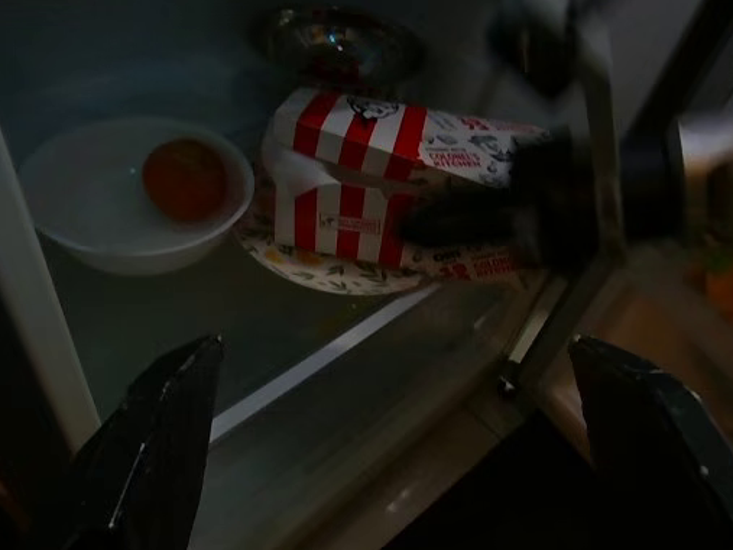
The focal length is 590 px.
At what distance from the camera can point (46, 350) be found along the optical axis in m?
0.199

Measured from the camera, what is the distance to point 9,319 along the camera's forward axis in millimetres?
185

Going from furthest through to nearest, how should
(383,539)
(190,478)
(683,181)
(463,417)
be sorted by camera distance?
(463,417)
(383,539)
(683,181)
(190,478)

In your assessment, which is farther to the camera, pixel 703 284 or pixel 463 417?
pixel 463 417

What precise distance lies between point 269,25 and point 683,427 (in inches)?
23.11

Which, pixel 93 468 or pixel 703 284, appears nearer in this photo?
pixel 93 468

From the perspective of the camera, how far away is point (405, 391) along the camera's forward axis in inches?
25.09

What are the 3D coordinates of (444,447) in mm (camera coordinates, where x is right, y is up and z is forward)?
(95, -211, 706)

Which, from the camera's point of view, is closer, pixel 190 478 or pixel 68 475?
pixel 68 475

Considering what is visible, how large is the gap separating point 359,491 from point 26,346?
0.498 meters

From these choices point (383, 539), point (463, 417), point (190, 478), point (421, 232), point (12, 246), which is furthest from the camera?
point (463, 417)

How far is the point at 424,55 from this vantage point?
598mm

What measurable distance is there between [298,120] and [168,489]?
0.355m

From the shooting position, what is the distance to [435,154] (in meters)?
0.394

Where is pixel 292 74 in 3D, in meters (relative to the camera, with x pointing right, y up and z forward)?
(-0.071, 0.193, 0.562)

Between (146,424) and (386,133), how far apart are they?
1.160ft

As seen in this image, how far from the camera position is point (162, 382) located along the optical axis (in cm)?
8.3

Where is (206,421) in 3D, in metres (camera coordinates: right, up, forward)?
(-0.027, -0.025, 0.097)

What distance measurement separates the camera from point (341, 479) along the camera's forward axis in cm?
57.3

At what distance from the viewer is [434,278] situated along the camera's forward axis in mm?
440

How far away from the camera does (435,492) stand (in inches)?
26.24

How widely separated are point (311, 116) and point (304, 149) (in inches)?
0.93

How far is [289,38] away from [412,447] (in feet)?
1.566
